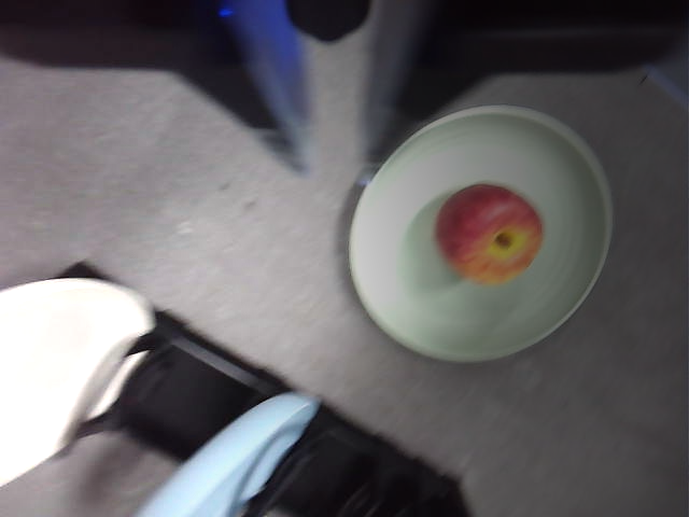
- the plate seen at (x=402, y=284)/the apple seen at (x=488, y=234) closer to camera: the apple
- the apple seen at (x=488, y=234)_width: 72 mm
